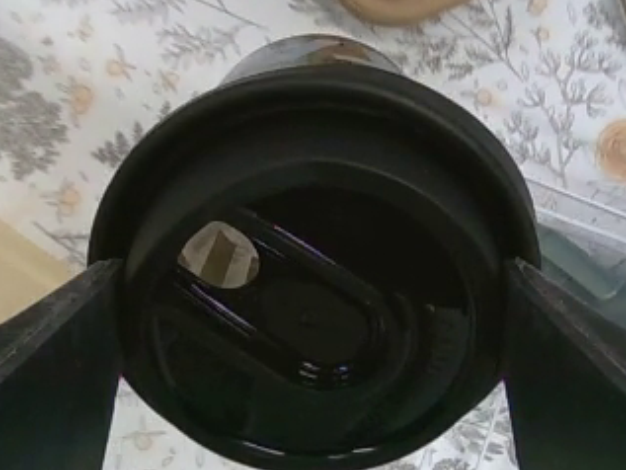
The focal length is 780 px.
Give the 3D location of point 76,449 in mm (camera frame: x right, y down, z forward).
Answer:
(-35, 32, 117)

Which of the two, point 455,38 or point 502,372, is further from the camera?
point 455,38

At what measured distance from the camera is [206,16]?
453mm

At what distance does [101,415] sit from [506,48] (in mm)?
400

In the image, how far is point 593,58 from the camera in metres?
0.474

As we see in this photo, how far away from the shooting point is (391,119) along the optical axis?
13.7cm

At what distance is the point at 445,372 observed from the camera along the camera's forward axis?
0.486ft

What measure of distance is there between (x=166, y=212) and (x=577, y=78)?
0.400m

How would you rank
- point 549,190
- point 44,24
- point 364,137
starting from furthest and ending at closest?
point 549,190
point 44,24
point 364,137

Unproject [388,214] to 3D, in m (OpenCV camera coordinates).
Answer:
(0.013, -0.004, 0.136)

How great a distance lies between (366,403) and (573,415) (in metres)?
0.053

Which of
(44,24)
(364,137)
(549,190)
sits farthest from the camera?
(549,190)

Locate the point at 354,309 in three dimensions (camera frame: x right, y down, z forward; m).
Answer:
(0.008, 0.013, 0.144)

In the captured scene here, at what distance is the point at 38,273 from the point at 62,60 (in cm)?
12.5

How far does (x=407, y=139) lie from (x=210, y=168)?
1.38 inches

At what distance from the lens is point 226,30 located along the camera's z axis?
455mm

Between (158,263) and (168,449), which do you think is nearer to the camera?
(158,263)

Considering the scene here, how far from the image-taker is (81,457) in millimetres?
120

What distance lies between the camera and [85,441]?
0.399ft

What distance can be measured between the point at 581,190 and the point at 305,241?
1.244ft

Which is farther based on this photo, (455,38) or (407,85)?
(455,38)

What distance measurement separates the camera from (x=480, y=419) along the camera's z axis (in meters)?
0.482

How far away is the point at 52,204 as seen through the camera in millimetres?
453
